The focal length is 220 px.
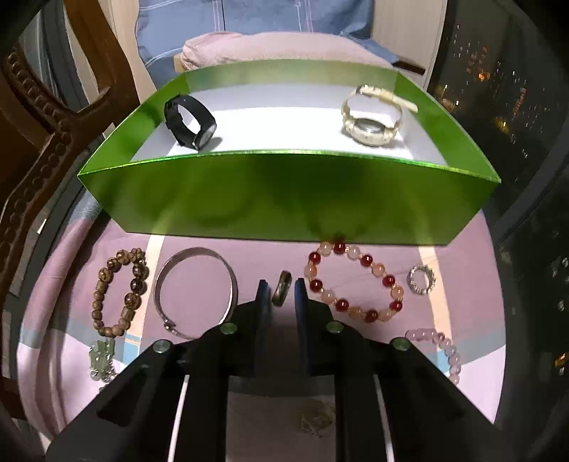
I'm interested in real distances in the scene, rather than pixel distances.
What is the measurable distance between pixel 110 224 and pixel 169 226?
0.085 meters

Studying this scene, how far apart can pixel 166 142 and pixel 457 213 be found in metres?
0.278

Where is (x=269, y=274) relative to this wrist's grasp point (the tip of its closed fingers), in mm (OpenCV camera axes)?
(-9, -9, 5)

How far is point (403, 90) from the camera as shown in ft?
0.613

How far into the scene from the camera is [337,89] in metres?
0.225

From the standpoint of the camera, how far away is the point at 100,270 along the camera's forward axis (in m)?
0.128

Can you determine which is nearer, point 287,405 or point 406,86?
point 287,405

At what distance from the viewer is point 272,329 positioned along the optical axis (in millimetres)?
116

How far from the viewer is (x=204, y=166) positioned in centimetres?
9.4

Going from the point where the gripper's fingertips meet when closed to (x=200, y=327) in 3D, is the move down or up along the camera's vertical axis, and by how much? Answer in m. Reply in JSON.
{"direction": "down", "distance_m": 0.022}

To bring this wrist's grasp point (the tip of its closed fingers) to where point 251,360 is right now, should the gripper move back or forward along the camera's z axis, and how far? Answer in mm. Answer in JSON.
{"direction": "back", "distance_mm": 65}

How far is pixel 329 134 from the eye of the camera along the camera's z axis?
21.6 cm

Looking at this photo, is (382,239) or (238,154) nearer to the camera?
(238,154)

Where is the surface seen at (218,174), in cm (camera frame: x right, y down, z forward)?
(-3.0, -2.7, 9.9)

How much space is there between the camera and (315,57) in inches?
8.56

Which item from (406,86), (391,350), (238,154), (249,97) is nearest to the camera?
(391,350)

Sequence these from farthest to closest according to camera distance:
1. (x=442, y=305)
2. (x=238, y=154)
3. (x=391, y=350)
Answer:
(x=442, y=305) > (x=238, y=154) > (x=391, y=350)

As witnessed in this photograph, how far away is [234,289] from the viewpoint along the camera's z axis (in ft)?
0.420

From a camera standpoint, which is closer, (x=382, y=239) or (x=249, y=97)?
(x=382, y=239)

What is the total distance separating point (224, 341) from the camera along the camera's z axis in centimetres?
7.1

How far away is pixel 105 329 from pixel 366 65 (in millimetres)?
364

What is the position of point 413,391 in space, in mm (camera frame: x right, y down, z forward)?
(40, 48, 43)

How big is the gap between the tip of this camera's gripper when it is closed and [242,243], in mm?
44

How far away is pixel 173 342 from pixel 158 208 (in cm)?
8.6

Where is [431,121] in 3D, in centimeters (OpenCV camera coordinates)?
(13.7, -10.0, 14.5)

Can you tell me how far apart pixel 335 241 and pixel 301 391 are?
0.316 feet

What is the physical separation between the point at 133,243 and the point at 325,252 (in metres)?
0.151
